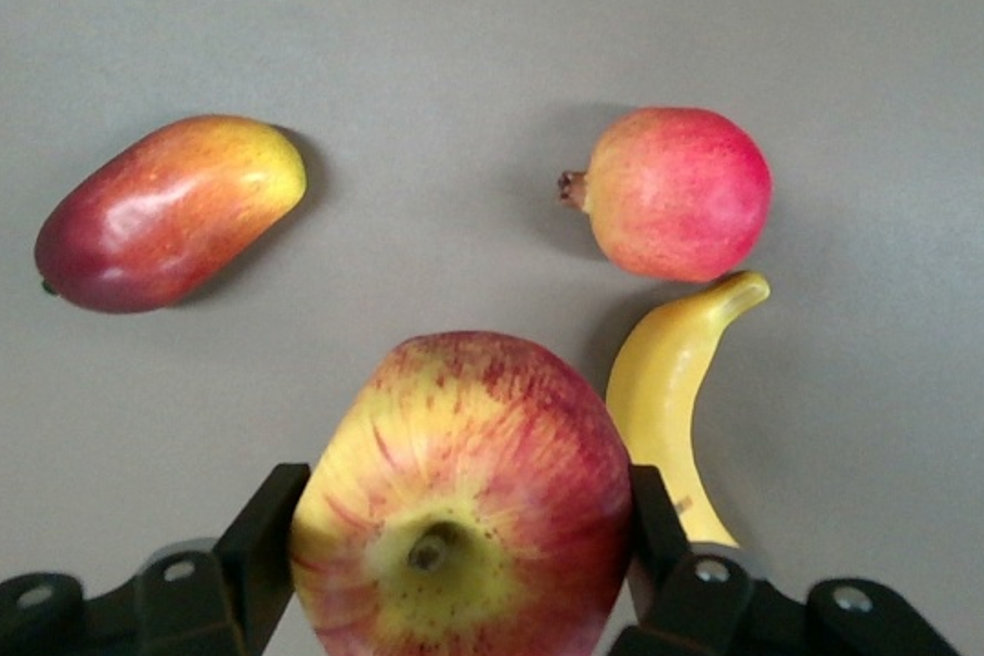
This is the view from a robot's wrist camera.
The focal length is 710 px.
Towing the apple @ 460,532 and the pinkish-red round fruit @ 672,194 away from the lens together, is the apple the trailing one? Format: JSON
=> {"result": "yes"}
Is this statement false or true: the apple is not to the right of the banana? Format: JSON
=> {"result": "true"}
In standard image pixel coordinates, would the check x(the pinkish-red round fruit @ 672,194) < x(the apple) pass? Format: JSON
=> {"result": "no"}
Sliding the camera sideways to get the banana out of the shot quickest, which way should it move, right or left? Format: JSON
=> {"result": "left"}
If they were exactly equal in size, which would fill more of the frame: the pinkish-red round fruit @ 672,194 or the apple? Format: JSON
=> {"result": "the apple"}
